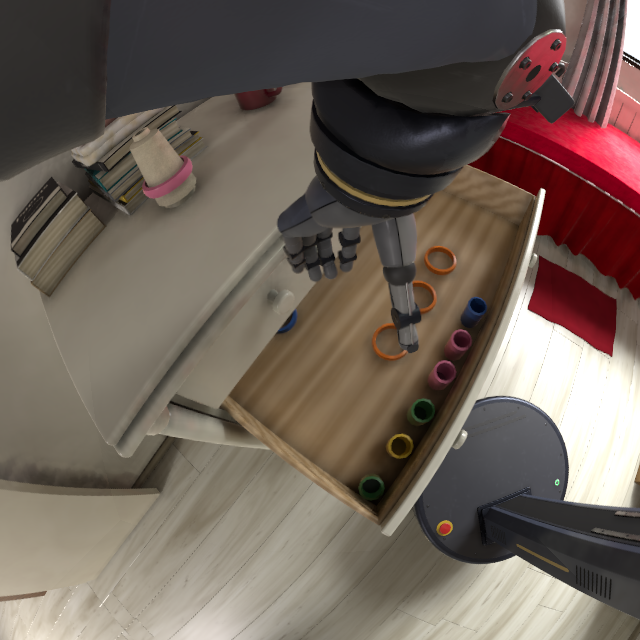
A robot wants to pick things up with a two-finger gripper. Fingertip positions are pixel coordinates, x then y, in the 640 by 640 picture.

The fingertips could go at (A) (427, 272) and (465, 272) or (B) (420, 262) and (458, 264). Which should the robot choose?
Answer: B

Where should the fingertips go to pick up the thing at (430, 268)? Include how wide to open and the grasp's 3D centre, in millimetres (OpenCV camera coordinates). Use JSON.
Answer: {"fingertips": [[420, 256], [458, 268]], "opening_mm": 90, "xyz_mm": [266, -128, 613]}

